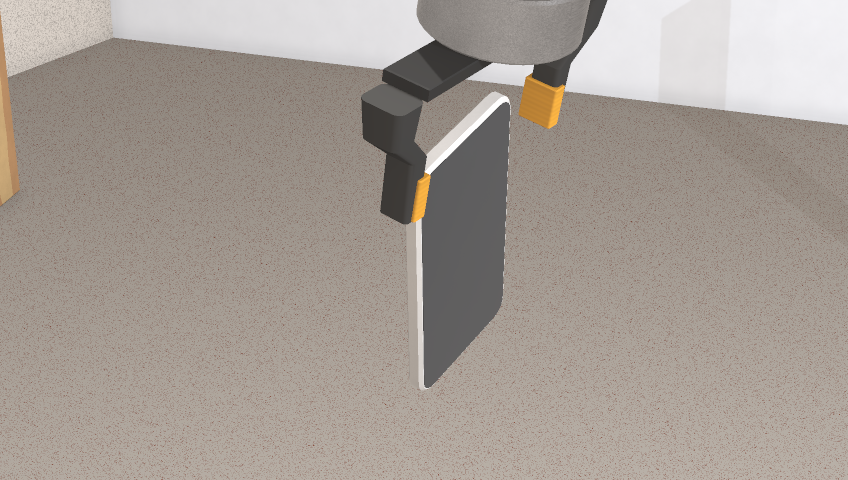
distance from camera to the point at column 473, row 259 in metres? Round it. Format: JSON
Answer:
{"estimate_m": 0.7}
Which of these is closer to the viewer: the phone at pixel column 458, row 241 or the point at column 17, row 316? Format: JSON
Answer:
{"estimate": "phone at pixel column 458, row 241"}
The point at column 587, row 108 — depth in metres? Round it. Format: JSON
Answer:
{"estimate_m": 3.5}
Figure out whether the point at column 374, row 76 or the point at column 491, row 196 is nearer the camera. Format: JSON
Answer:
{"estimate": "point at column 491, row 196"}
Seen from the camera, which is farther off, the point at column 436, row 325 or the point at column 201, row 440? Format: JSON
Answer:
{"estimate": "point at column 201, row 440"}
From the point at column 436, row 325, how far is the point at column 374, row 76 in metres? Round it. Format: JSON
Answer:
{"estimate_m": 3.1}
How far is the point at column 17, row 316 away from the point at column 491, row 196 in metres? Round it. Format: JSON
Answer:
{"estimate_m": 1.9}
